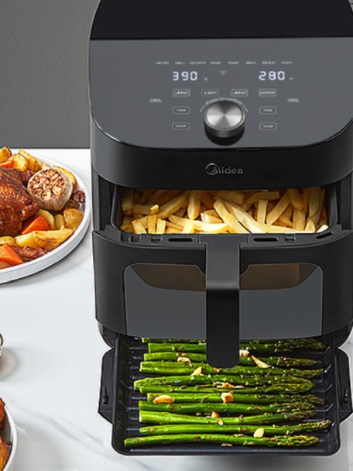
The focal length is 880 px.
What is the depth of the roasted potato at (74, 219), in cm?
191.0
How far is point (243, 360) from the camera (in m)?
1.414
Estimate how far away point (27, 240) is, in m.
1.822
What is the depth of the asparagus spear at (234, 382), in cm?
139.5
